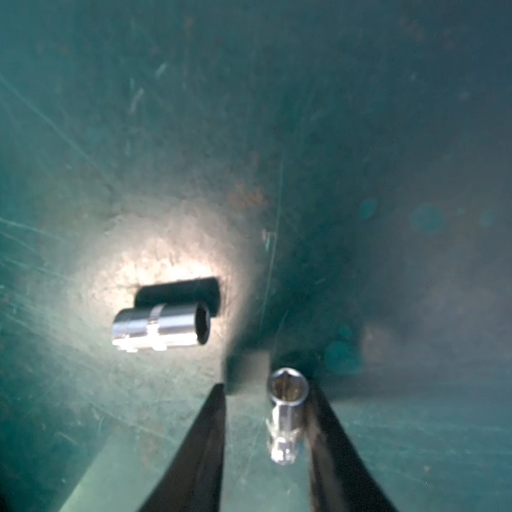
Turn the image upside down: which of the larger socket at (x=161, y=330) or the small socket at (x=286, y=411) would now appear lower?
The larger socket.

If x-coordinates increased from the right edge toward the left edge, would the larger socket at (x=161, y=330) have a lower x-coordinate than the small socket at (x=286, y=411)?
No.

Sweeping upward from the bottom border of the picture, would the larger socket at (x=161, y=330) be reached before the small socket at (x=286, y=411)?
No.

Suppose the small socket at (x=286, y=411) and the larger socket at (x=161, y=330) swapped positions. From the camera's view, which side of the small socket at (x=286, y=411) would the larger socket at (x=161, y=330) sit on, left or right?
Right.

